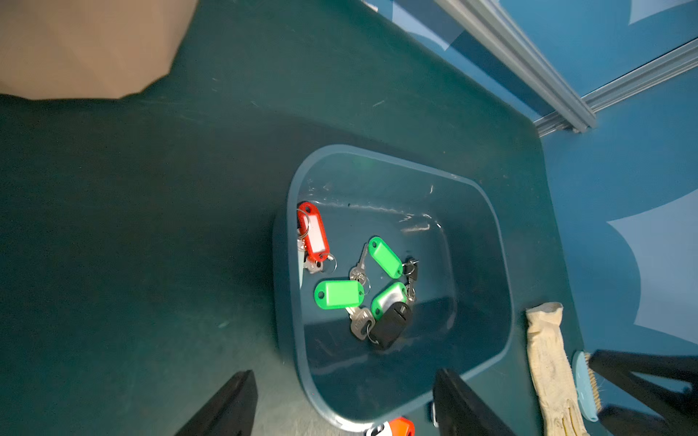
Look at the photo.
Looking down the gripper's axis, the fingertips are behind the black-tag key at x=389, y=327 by 95 mm.
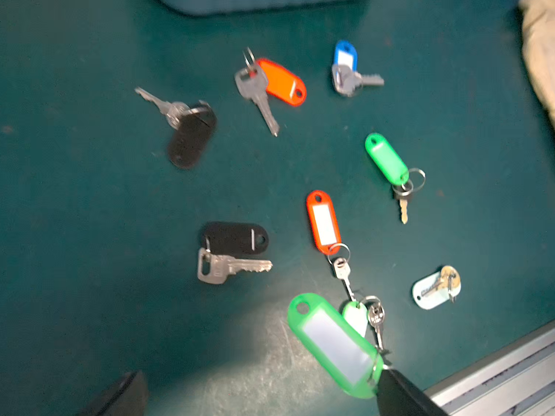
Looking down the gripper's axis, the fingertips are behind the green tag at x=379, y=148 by 149 mm.
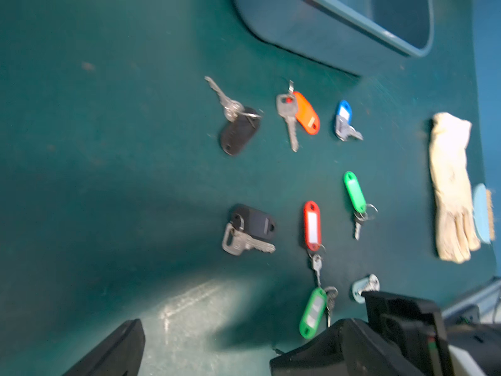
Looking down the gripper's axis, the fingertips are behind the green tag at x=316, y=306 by 80 mm.
